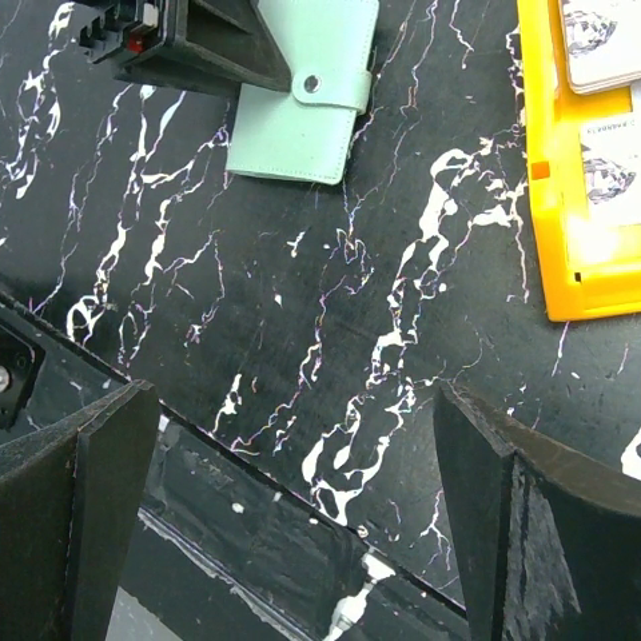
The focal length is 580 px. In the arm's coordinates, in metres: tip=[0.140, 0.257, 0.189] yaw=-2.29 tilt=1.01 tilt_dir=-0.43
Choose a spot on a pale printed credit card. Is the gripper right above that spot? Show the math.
Pale printed credit card: pixel (610, 143)
Going straight down, the gripper lands at: (442, 381)
Gap right in the image ≈ 0.086 m
Gap up in the image ≈ 0.114 m
Image right, in the arm's axes = (cos(yaw), sin(yaw)) = (cos(-2.29), sin(-2.29)) = (-0.659, -0.752)
Image up, in the arm's axes = (-sin(yaw), cos(yaw)) = (0.752, -0.659)
Move = gap right × image right + gap up × image up = 0.086 × (-0.659, -0.752) + 0.114 × (0.752, -0.659) = (0.029, -0.140) m
Target = tip + move = (0.140, 0.257) + (0.029, -0.140) = (0.169, 0.117) m
Distance to move = √(0.029² + (-0.140)²) = 0.143 m
Lined up (within 0.02 m)? 0.143 ≥ 0.02, so no
